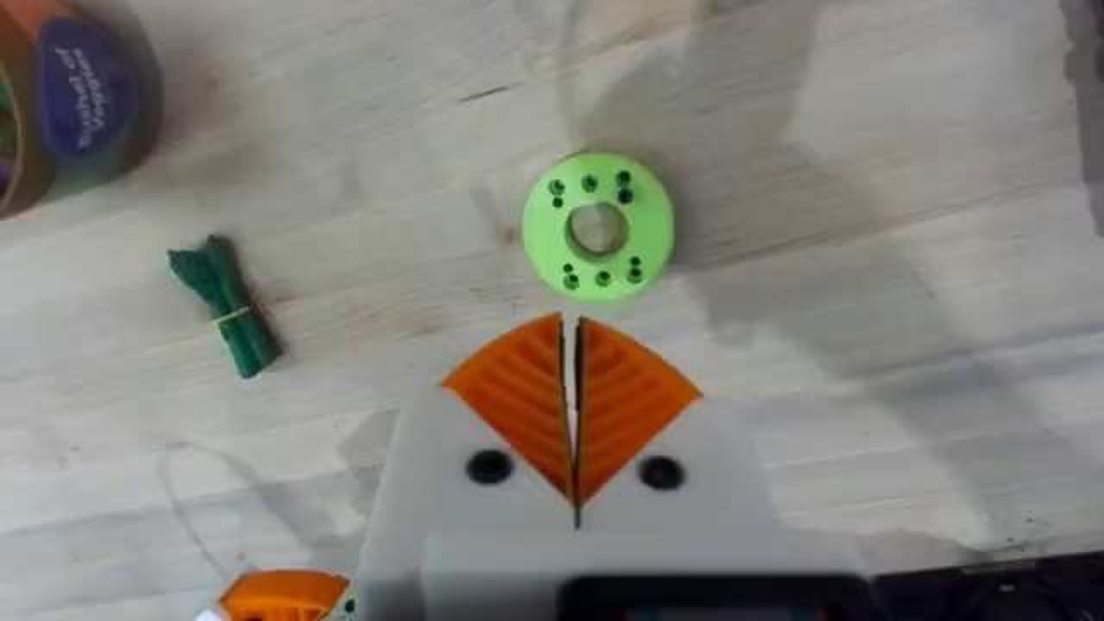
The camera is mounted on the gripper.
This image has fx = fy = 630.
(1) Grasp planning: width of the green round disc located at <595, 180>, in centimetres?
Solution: 8.7 centimetres
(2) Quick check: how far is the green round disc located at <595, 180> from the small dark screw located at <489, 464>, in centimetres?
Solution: 26.2 centimetres
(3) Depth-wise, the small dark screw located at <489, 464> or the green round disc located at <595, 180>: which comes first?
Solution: The small dark screw
